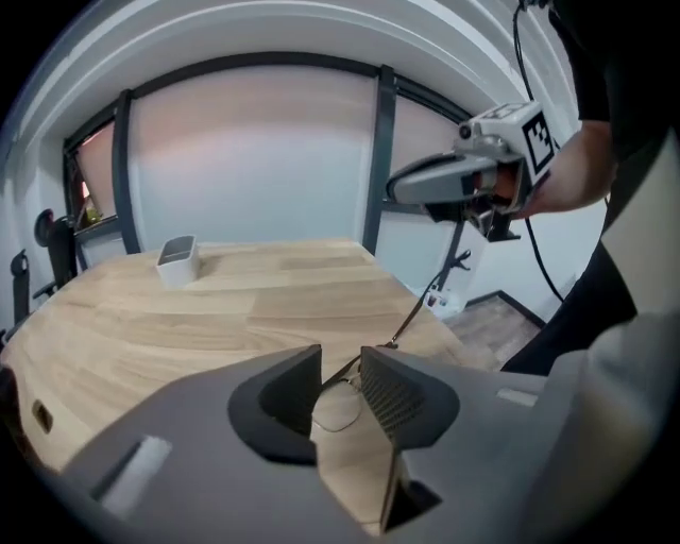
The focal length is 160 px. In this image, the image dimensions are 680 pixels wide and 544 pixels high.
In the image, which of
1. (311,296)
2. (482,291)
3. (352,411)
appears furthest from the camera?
(482,291)

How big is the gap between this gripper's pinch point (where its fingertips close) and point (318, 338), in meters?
0.125

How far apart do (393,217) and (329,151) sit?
601 mm

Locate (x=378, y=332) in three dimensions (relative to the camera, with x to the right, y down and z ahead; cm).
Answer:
(6.1, 9.6, 23.5)

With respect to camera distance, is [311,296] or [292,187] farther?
[292,187]

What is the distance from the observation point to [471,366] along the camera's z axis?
17.0cm

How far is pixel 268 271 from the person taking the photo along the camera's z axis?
1.258 feet

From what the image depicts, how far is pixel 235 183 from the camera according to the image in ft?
2.487

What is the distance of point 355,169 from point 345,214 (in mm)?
290

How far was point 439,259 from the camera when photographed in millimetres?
1417

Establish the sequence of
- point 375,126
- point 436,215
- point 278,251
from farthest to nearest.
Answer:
point 375,126, point 278,251, point 436,215

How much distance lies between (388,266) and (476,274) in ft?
2.729

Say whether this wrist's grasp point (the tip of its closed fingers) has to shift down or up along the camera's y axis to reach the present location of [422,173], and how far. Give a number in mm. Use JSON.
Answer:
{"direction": "up", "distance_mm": 143}

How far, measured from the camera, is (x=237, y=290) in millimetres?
302

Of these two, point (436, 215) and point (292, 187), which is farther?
point (292, 187)

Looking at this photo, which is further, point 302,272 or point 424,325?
point 302,272

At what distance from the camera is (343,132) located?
77.6cm

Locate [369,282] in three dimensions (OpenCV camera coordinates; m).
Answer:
(0.070, 0.028, 0.372)

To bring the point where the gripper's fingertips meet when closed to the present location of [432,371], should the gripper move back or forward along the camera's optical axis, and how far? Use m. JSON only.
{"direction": "back", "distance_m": 0.053}

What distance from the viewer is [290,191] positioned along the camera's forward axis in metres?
0.867

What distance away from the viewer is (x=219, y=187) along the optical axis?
2.426 feet

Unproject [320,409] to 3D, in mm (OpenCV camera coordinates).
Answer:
(-20, 143, 133)

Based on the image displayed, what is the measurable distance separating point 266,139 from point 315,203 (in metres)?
0.470

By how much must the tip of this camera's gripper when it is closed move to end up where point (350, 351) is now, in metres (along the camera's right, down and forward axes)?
(0.006, 0.057, 0.093)

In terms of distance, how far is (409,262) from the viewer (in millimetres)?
1319

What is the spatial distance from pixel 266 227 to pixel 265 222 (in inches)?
1.32

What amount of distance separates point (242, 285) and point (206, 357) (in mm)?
183
